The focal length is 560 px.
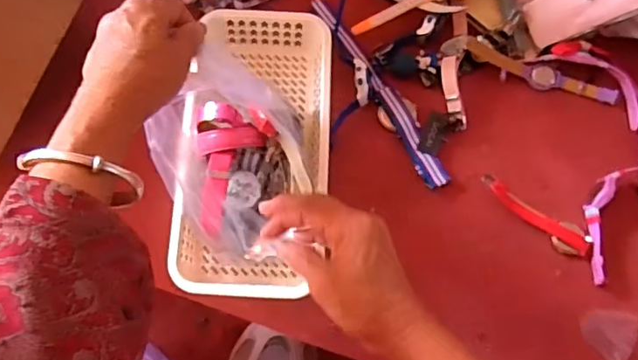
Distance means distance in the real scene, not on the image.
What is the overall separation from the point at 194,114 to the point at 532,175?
1.088 feet

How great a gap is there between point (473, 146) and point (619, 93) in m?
0.162

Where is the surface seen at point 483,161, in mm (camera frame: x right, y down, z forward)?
(159, -19, 561)

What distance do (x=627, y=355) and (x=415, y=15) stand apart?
37.0 cm

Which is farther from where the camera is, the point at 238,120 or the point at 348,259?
the point at 238,120

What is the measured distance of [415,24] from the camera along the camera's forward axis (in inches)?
22.87

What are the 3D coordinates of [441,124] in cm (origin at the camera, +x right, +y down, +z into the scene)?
(11.9, -5.5, 56.1)

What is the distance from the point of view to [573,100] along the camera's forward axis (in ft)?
1.936

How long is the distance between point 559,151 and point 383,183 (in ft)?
0.581

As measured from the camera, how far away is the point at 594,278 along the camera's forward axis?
0.535m

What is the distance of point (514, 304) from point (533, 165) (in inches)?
5.43

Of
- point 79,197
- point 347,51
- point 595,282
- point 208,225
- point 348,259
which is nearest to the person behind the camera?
point 79,197

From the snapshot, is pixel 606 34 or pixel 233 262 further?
pixel 606 34

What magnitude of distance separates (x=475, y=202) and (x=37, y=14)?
0.443m

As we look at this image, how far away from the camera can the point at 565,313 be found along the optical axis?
522mm

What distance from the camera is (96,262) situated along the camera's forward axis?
243 millimetres

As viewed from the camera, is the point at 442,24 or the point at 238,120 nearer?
the point at 238,120

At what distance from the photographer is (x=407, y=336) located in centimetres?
35.1

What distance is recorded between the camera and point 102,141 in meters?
0.291

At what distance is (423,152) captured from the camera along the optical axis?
1.832 ft

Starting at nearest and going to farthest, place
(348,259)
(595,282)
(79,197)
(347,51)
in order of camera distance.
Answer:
(79,197) < (348,259) < (595,282) < (347,51)

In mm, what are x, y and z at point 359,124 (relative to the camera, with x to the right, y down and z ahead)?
(39, -56, 567)

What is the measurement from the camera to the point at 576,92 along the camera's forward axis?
59.0cm
